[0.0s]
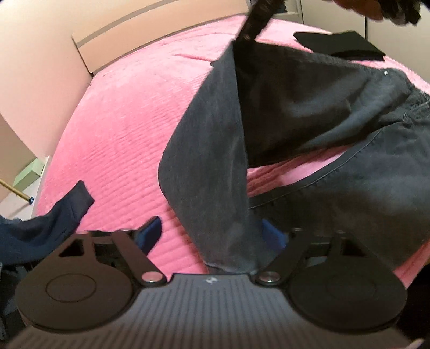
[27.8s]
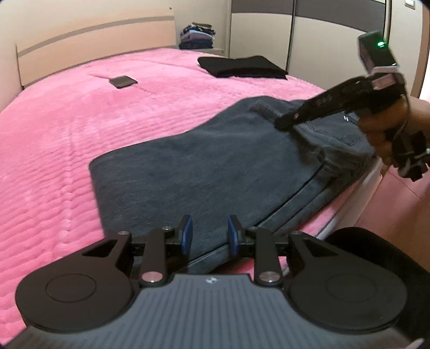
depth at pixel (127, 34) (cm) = 131.4
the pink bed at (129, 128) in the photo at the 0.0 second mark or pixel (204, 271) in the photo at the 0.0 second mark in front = pixel (204, 271) in the photo at the 0.0 second mark
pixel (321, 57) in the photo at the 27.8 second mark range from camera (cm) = 121.2
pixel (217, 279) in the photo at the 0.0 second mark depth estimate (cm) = 6.1
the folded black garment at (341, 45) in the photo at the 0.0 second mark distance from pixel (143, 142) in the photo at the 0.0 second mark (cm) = 71.4
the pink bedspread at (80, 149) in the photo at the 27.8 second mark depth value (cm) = 30.6
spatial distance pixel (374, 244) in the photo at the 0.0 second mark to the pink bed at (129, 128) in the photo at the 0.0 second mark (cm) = 56.0
